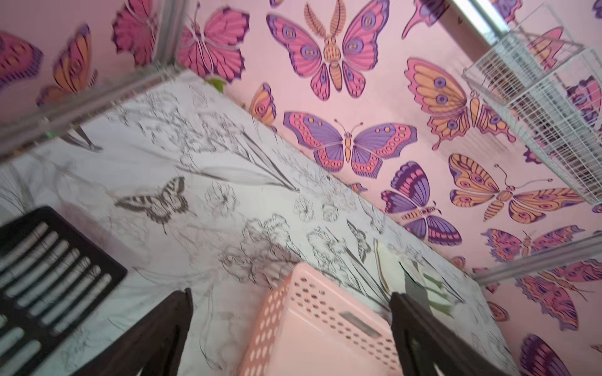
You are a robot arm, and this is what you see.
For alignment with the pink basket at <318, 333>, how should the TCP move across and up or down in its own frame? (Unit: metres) 0.039 m right and 0.226 m down
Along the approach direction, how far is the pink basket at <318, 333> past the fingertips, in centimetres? 11.6 cm
